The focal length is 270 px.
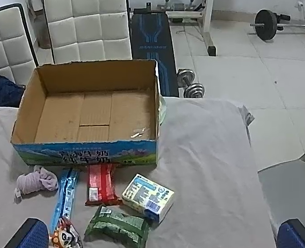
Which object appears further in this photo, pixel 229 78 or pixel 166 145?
pixel 229 78

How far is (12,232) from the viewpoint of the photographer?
0.513m

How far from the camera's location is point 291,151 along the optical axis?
4.843 feet

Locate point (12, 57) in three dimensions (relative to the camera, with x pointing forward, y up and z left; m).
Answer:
(1.127, 0.316, 0.653)

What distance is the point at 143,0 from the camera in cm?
213.8

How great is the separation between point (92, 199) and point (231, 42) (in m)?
1.981

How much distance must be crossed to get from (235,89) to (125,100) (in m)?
1.230

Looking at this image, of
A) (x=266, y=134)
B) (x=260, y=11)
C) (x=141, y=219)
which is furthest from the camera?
(x=260, y=11)

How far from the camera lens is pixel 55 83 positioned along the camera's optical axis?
29.02 inches

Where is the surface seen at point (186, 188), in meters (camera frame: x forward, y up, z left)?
(0.599, -0.145, -0.077)

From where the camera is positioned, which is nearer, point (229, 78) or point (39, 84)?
point (39, 84)

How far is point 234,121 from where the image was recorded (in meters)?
0.725

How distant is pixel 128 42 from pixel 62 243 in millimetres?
986

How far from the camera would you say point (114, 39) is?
1237 mm

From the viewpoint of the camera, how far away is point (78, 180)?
0.607 metres

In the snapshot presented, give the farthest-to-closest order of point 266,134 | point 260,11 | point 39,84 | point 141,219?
1. point 260,11
2. point 266,134
3. point 39,84
4. point 141,219

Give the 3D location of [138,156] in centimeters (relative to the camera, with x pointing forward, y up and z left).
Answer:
(60.0, -7.2, 3.2)

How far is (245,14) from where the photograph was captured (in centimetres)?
232.3

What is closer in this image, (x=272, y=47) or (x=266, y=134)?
(x=266, y=134)

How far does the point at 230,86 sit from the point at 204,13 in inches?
27.79

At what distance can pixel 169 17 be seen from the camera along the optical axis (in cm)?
219.1

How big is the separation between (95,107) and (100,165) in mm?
194

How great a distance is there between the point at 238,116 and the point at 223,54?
4.748 ft
